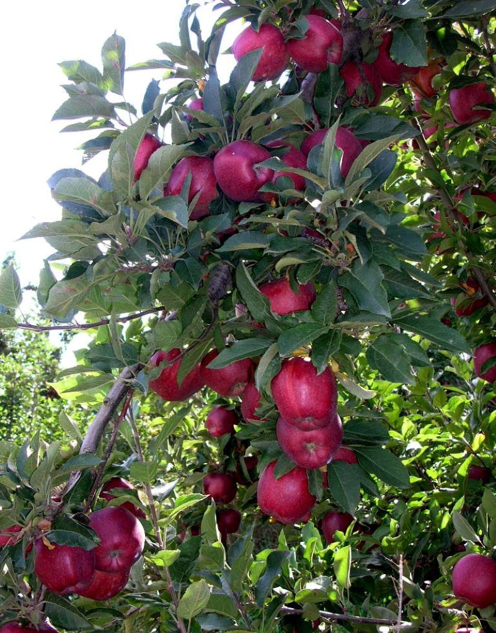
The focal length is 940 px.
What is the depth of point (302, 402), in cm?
110.7
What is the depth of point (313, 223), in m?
1.099
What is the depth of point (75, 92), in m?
1.225
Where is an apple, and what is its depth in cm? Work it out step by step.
Position in the image: (305, 393)
Endpoints: (283, 360), (325, 425)
Size in the image = √((325 - 283)² + (425 - 360)²) = 77 px
Real size ≈ 9.1 cm
Distance from the camera = focal length · real size / size in the image = 940 · 9.1 / 77 = 111.1 cm
